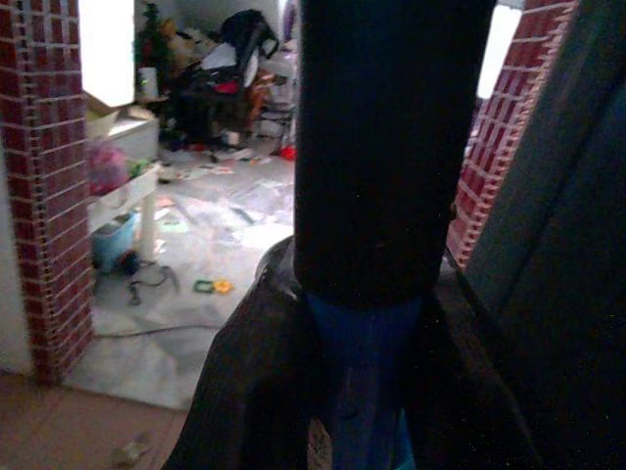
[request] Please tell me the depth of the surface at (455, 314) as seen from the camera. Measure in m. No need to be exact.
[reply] I'd say 0.06 metres.
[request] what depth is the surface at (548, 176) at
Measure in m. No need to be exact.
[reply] The camera is 0.70 metres from the surface at (548, 176).
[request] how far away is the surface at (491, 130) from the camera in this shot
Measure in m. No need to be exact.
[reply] 0.78 metres.
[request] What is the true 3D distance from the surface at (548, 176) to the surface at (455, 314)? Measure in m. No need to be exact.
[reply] About 0.76 metres, straight-line.
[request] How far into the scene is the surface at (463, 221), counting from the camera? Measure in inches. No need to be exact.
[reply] About 33 inches from the camera.
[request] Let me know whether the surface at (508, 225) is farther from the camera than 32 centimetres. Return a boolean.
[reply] true
